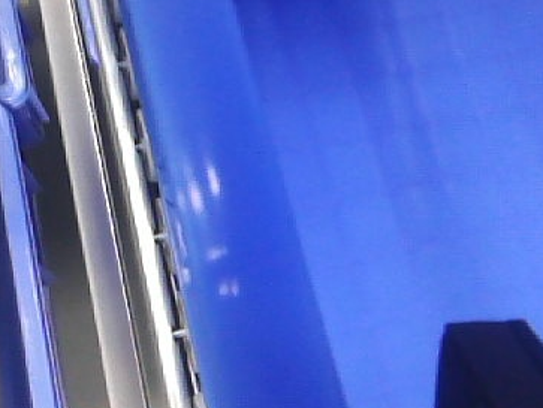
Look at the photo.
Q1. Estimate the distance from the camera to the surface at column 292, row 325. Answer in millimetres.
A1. 113 millimeters

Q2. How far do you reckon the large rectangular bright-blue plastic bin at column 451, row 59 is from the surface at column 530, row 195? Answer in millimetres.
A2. 59 millimeters

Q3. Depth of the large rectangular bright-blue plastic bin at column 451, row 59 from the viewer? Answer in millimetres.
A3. 290 millimeters

